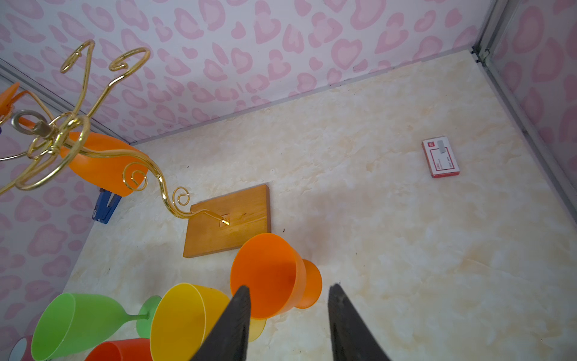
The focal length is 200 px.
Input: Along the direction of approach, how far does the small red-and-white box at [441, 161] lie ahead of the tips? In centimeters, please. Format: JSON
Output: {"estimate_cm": 28}
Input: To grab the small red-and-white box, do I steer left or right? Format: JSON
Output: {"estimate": "right"}
